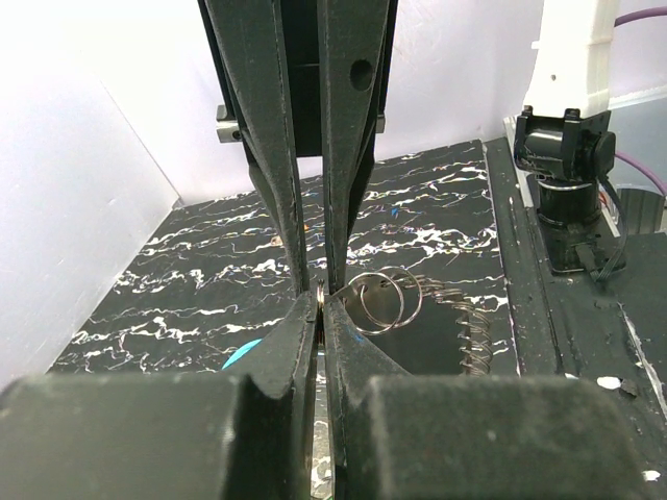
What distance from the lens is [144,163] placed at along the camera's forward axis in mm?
921

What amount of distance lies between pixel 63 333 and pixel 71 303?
2.14 inches

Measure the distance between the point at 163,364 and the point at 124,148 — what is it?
20.88 inches

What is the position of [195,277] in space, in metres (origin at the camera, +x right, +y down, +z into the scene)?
(-0.227, 0.042, 0.712)

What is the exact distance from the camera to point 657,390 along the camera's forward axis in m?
0.328

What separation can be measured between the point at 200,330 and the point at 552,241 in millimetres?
483

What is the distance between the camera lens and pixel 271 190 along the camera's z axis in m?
0.145

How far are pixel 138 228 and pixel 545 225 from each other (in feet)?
2.571

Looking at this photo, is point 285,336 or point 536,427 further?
point 285,336

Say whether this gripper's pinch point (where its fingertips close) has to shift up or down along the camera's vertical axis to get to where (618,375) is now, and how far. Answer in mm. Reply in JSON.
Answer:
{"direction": "down", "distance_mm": 88}

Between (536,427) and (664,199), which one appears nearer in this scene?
(536,427)

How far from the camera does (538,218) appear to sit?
20.05 inches

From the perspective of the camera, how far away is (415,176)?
70.1cm

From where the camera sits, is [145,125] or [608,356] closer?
[608,356]

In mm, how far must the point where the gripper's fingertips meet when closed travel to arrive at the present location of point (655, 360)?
352

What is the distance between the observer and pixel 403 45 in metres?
0.667

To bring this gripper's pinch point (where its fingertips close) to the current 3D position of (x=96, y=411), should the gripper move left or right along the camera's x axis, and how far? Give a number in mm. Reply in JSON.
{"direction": "left", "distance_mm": 16}

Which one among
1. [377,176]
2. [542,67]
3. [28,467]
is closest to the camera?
[28,467]

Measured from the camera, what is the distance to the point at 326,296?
0.141 meters

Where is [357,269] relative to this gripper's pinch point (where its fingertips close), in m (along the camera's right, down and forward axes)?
(0.047, 0.004, 0.425)

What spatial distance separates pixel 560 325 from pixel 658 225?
173 mm

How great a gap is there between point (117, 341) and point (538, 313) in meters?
0.610

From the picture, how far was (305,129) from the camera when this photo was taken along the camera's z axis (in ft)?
0.576

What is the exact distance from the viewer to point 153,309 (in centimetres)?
68.2

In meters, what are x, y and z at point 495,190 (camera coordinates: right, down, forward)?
(0.252, -0.094, 0.604)

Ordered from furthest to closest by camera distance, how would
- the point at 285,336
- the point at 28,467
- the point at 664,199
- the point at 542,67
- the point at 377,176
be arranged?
the point at 377,176, the point at 664,199, the point at 542,67, the point at 285,336, the point at 28,467

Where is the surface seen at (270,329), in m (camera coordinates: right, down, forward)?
(-0.072, 0.099, 0.533)
